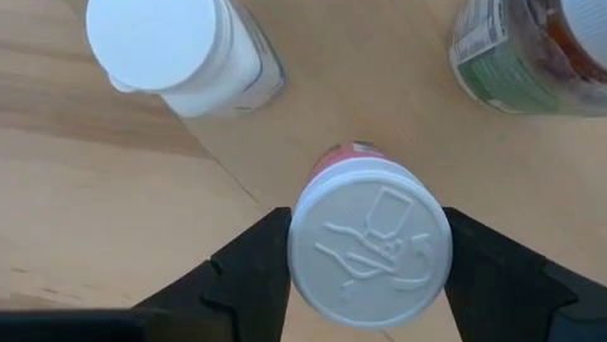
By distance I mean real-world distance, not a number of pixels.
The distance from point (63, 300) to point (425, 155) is 9.9 inches.
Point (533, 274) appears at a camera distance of 2.7 inches.
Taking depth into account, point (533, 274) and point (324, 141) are 5.5 inches apart.
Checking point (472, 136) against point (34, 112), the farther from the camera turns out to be point (34, 112).
